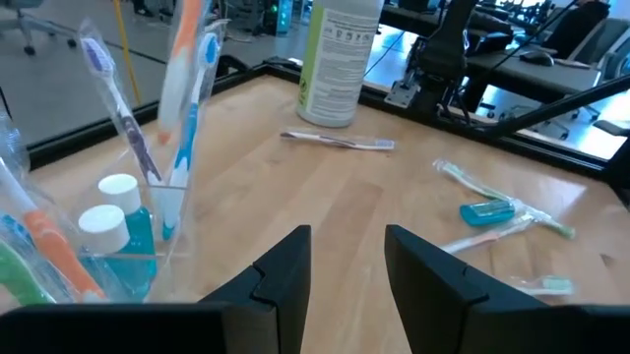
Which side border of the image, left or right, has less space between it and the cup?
left
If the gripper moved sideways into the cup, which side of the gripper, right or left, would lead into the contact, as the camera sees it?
left
